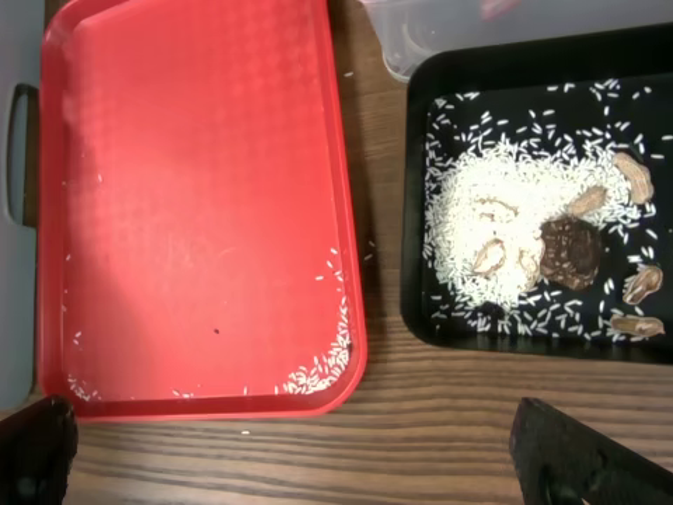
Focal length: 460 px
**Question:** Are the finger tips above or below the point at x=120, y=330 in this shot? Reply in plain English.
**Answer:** In the shot, the finger tips are below the point at x=120, y=330.

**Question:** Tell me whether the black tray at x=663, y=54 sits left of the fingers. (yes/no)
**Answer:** No

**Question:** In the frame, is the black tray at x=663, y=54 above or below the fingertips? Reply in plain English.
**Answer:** In the frame, the black tray at x=663, y=54 is above the fingertips.

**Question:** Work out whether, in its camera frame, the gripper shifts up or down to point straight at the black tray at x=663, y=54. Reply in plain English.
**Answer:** Should be up.

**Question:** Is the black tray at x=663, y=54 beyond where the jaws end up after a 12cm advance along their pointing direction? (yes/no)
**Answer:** Yes

